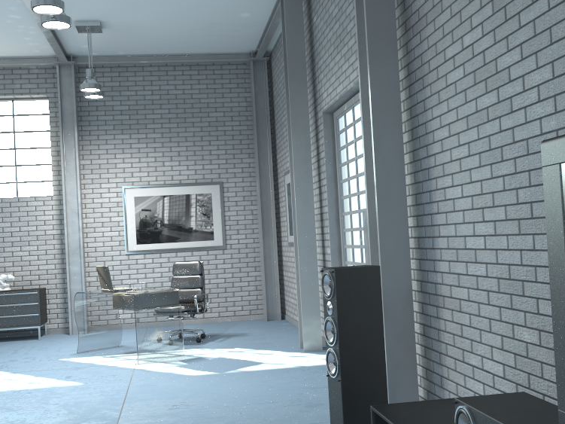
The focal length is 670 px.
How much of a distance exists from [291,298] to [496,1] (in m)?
6.51

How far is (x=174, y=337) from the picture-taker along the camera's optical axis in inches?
279

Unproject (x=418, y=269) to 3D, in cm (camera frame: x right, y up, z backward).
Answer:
(90, -38, -446)

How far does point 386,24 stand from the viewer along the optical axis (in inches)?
172

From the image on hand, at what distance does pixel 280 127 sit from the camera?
9503 mm

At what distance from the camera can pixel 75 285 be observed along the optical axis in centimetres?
944

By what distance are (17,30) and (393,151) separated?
600cm

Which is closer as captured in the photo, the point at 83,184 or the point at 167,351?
the point at 167,351

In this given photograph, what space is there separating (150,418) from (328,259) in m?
2.95

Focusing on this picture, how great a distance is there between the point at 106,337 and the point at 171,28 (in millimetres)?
4005

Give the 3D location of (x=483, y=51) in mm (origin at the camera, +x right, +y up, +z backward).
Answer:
(1017, 812, -3438)

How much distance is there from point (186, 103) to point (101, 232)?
2.31m

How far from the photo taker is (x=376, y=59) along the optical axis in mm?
4345

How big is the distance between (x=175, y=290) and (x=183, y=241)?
284 centimetres

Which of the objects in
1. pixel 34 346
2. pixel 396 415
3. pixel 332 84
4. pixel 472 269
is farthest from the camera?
pixel 34 346

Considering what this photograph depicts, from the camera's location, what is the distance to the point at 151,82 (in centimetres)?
998

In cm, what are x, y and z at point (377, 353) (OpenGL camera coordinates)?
(45, -68, -321)

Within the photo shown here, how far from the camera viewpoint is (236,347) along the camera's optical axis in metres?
7.52

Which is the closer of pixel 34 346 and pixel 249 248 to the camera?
pixel 34 346

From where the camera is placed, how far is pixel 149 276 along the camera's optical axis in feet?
32.2

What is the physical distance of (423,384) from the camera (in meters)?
4.47

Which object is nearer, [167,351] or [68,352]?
[167,351]

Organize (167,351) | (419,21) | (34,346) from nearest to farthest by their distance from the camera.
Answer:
1. (419,21)
2. (167,351)
3. (34,346)
